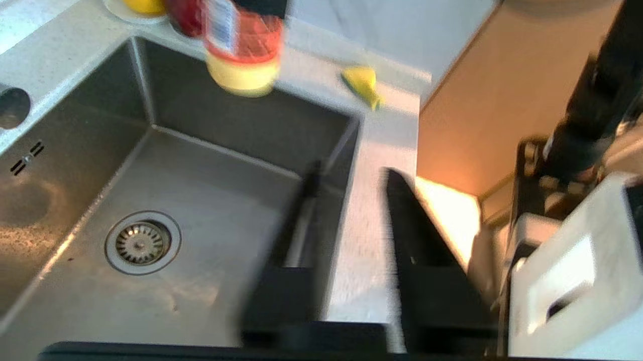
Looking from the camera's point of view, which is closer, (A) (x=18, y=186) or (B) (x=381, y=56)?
(A) (x=18, y=186)

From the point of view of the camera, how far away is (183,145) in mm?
663

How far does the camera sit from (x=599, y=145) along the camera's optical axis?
0.527 meters

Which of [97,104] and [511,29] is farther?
[511,29]

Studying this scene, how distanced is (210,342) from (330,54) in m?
0.513

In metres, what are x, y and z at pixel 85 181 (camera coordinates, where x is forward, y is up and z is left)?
(0.514, 0.004, 0.375)

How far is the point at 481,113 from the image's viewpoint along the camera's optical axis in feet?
4.541

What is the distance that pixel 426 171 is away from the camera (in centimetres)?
171.7

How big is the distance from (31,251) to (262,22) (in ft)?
1.545

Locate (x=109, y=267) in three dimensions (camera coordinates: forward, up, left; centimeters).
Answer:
(50.5, -13.1, 33.0)

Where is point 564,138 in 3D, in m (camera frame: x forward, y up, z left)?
(0.556, 0.078, -0.419)

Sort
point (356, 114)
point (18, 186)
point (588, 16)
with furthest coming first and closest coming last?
point (588, 16), point (356, 114), point (18, 186)

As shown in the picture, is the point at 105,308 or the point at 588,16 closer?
the point at 105,308

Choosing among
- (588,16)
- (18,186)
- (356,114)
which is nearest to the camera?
(18,186)

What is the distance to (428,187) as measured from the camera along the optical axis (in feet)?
5.751

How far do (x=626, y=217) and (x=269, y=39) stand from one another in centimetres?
32.3

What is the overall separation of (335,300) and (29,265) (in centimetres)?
42.9

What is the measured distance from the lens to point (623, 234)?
270 mm

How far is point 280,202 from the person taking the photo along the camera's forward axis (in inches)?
26.30

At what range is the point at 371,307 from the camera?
14.56 inches

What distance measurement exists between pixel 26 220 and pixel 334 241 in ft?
1.317

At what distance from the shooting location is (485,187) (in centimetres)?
170.5

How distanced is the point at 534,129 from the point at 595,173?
0.923 meters
